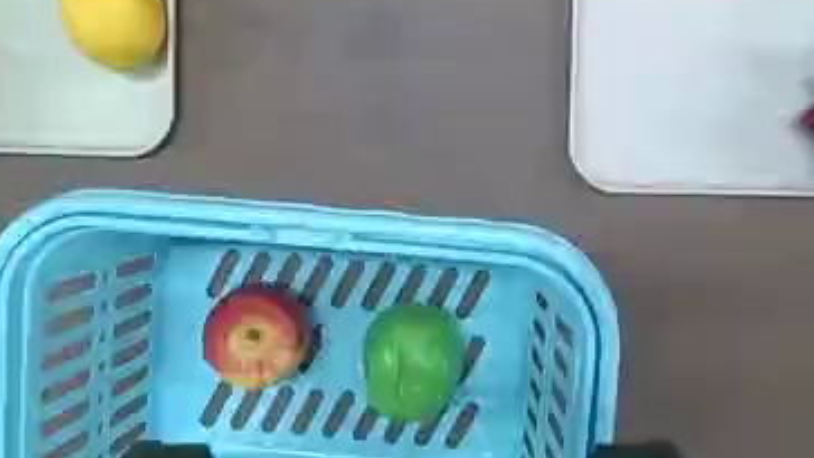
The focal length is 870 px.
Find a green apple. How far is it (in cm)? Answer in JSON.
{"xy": [412, 354], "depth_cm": 53.2}
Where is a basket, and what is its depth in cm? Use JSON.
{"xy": [34, 380], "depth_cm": 45.4}
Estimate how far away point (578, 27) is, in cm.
58.5
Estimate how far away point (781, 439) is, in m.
0.604
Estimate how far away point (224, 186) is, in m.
0.600
